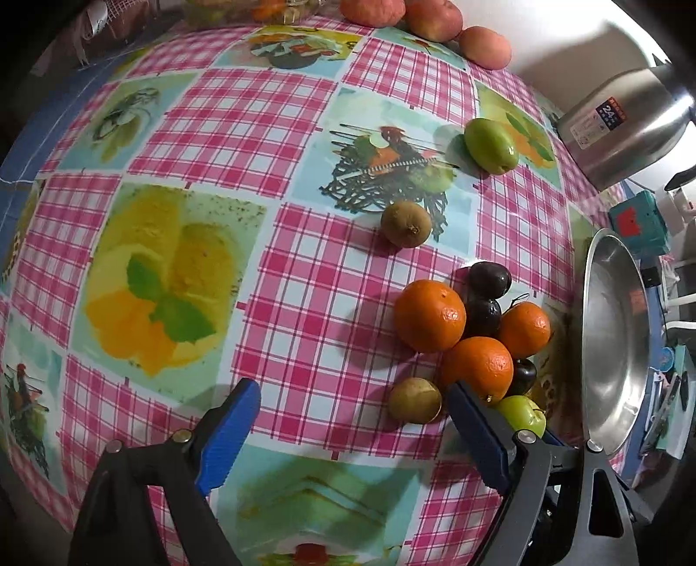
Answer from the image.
Query: Tell me the distance from the viewpoint to the point at (539, 445). Use cm. A rough figure will do. Answer in a sentence.
Result: I'd estimate 6 cm.
Query: distance camera the point at (161, 353)
Use cm. A rough figure will do. Tell me briefly.
Result: About 11 cm.
Query: camera to the point at (206, 293) distance pls
Use cm. A rough figure will do. Answer in a sentence.
Result: I'd estimate 12 cm.
Query: How far from the point at (206, 293) is the point at (539, 445)? Use cm. A rough figure will do. Tell me briefly.
Result: Best guess: 16 cm.
Query: What's the 3D distance the point at (268, 345) to the point at (320, 437)? Use cm. A rough figure will do. Tell me briefly.
Result: roughly 5 cm
Query: which one closer to camera, the point at (320, 437) or the point at (467, 224)? Answer in a sentence.
Result: The point at (320, 437) is closest.
Query: How far away does the point at (268, 345) sit from the point where this was shot? Use cm. A rough figure will do. Answer in a sentence.
Result: It's roughly 13 cm from the lens.
Query: Where along the depth axis is the point at (351, 280), counting from the camera? Use cm. A rough figure will do. Tell me briefly.
Result: Somewhere near 14 cm.
